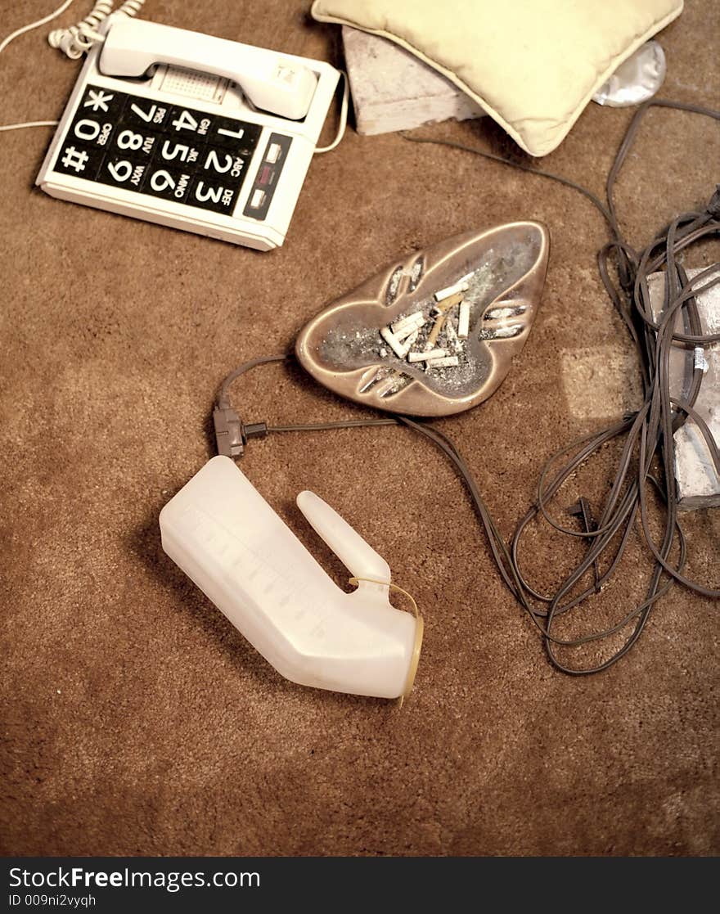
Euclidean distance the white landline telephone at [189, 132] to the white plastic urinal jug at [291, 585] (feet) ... 1.4
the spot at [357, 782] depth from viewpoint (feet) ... 3.8
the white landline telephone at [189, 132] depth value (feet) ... 4.1
